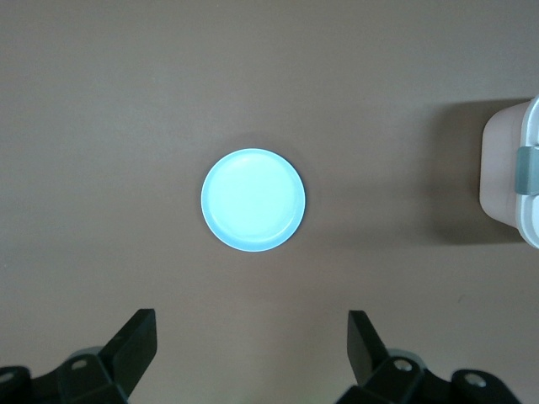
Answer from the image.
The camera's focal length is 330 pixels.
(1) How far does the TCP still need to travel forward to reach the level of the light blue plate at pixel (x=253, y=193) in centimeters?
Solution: About 44 cm
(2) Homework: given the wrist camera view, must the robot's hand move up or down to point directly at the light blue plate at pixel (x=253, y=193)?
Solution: Up
